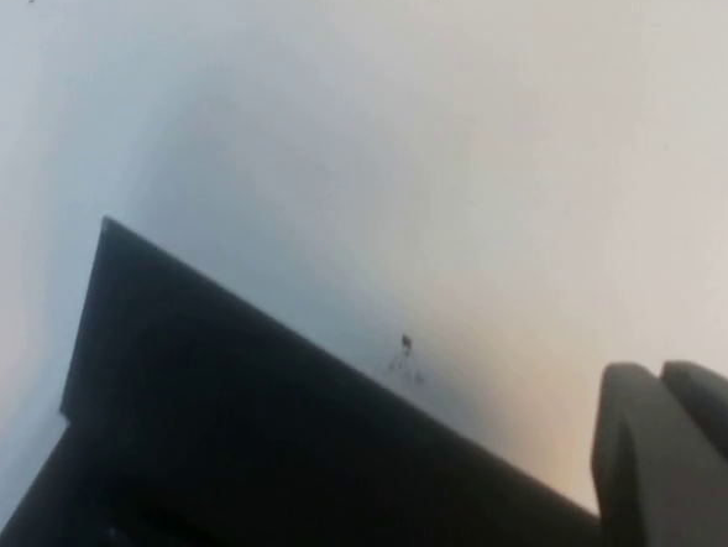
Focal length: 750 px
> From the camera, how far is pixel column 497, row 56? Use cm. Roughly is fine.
28 cm, roughly.
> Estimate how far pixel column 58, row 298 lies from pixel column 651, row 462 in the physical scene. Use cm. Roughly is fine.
Looks like 24 cm.
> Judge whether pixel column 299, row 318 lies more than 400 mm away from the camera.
no
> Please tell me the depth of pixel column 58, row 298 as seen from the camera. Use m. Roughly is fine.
The depth is 0.28 m.
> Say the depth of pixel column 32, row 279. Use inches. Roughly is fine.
Maybe 11 in.
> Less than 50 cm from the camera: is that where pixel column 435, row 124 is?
yes
